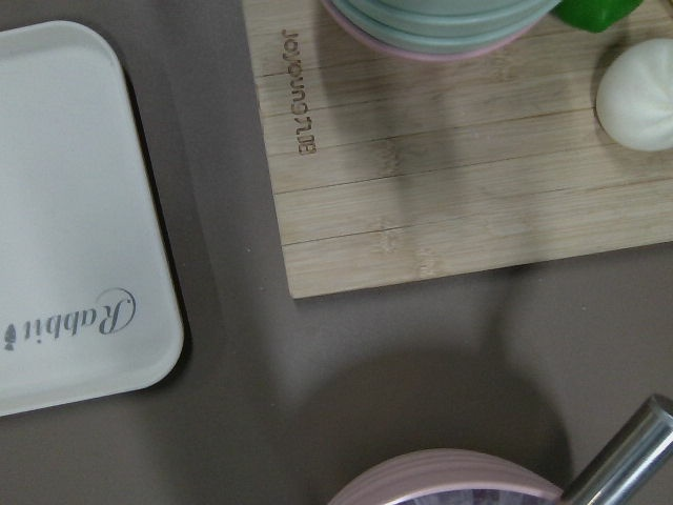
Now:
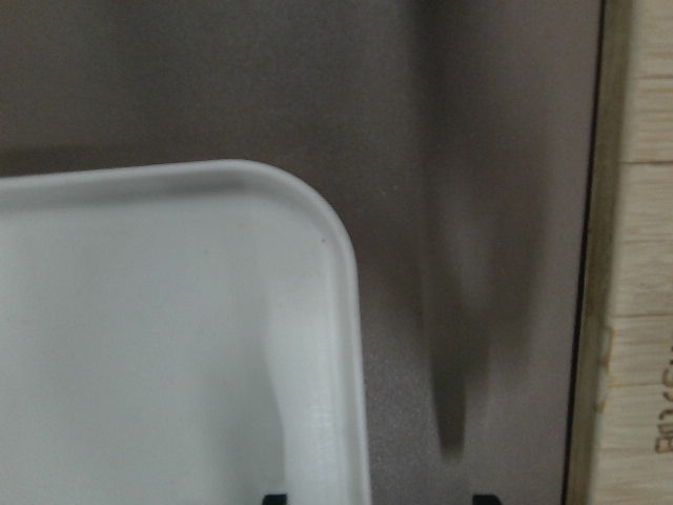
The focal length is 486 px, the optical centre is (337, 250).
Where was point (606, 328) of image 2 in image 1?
[253, 85]
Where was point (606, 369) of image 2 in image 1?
[259, 107]
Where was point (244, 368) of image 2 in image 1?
[81, 144]
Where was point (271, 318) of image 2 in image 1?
[92, 113]
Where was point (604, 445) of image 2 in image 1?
[269, 152]
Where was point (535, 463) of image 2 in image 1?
[255, 186]
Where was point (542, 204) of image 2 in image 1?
[223, 33]
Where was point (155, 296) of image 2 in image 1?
[30, 107]
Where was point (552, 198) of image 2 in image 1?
[228, 29]
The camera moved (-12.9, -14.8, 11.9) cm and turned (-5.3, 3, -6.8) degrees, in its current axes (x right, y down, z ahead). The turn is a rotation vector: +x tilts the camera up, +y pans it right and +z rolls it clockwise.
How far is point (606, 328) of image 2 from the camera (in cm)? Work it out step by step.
Match in image 1: (253, 85)
Lens distortion: small
Corrected for the turn = (253, 85) rotated by (5.3, -3, 6.8) degrees = (247, 20)
Parallax in x = 247 - 606 = -359 px
Pixels from centre = 247 - 337 = -90 px
Depth = (focal length × move right - pixels from centre × move ahead) / parallax = (486 × (-12.9) - (-90) × 11.9) / (-359) = (-6269.4 - (-1071)) / (-359) = -5198.4 / (-359) = 14.5 cm
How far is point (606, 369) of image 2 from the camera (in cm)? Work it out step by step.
Match in image 1: (259, 107)
Lens distortion: small
Corrected for the turn = (259, 107) rotated by (5.3, -3, 6.8) degrees = (251, 45)
Parallax in x = 251 - 606 = -355 px
Pixels from centre = 251 - 337 = -86 px
Depth = (focal length × move right - pixels from centre × move ahead) / parallax = (486 × (-12.9) - (-86) × 11.9) / (-355) = (-6269.4 - (-1023.4)) / (-355) = -5246 / (-355) = 14.8 cm
